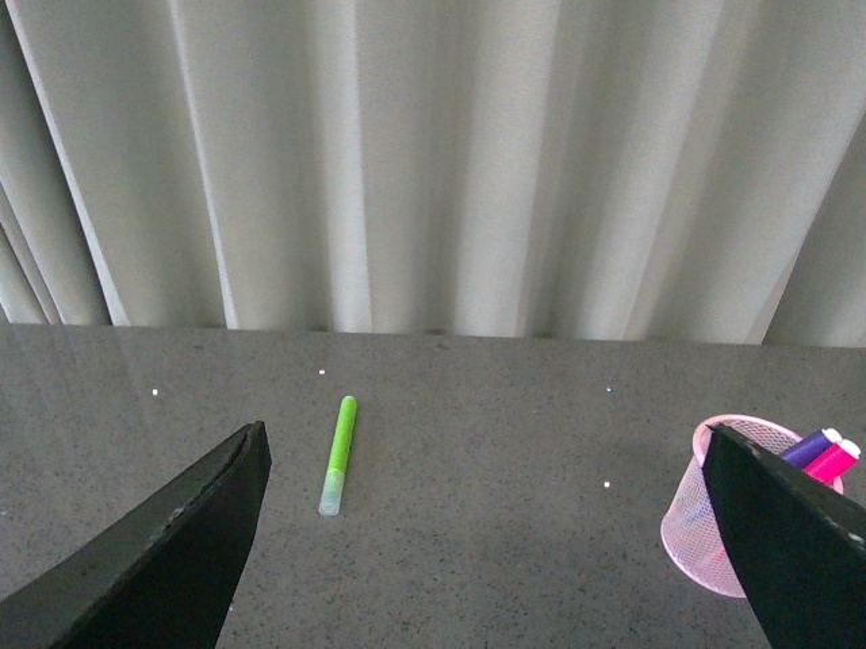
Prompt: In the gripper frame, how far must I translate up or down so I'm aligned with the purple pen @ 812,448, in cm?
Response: 16.0 cm down

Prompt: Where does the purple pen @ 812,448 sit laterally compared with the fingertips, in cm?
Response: 22.8 cm right

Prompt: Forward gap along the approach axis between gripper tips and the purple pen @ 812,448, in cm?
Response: Approx. 17.4 cm

